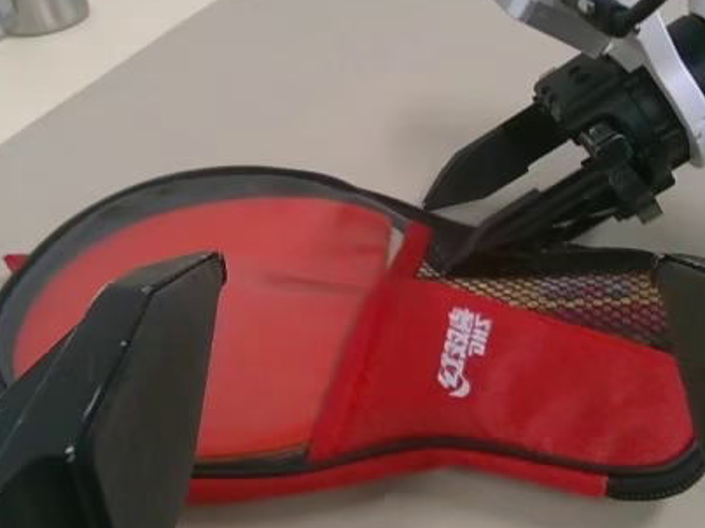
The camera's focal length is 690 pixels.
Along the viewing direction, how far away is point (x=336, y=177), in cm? 37.6 cm, roughly.
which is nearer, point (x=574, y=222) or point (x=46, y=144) Point (x=574, y=222), by the look of it.
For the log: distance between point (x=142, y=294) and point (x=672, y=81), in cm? Just about 23.4 cm.
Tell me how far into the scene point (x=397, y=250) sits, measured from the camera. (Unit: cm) The depth is 31.2 cm.
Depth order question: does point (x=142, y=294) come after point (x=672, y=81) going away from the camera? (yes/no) No.
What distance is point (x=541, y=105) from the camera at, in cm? I'd estimate 30.5 cm.
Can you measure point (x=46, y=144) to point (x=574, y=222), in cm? I'd say 33.6 cm.
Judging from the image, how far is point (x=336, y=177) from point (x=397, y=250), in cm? approx 8.2 cm
